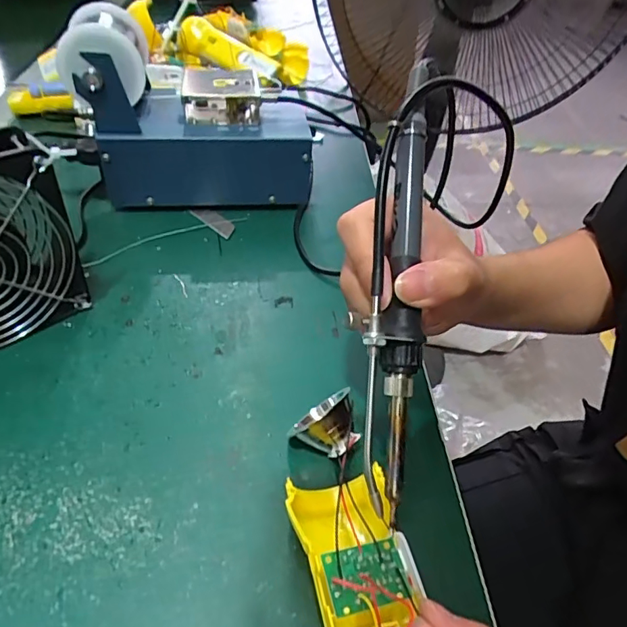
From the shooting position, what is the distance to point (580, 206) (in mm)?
1847

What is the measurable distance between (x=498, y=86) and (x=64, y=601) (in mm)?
712

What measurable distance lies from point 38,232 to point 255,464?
0.19 meters

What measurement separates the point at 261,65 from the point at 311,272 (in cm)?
34.5

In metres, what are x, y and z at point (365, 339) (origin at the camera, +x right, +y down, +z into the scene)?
(0.022, 0.011, 0.216)

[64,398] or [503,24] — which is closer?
[64,398]

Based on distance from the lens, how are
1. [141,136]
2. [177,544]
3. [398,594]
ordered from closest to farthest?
[398,594], [177,544], [141,136]

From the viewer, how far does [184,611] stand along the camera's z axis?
0.23 meters

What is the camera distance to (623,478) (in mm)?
366

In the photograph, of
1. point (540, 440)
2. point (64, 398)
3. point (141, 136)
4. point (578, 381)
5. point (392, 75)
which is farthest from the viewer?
point (578, 381)

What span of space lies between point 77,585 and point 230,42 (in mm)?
661

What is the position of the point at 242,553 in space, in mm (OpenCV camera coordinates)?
(-35, 119, 249)

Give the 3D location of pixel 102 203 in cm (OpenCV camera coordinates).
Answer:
(-19.1, -10.0, 45.7)

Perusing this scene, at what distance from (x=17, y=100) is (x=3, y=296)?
36.3cm

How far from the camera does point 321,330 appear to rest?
1.201 ft

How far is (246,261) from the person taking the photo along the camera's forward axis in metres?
0.42

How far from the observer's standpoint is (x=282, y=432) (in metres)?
0.30

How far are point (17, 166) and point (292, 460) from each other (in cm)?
22.5

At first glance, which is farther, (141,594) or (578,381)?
(578,381)

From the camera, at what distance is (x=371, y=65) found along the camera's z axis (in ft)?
2.16

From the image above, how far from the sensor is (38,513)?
255 mm

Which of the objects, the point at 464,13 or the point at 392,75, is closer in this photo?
the point at 464,13

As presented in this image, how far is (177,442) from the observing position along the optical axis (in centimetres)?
29.0
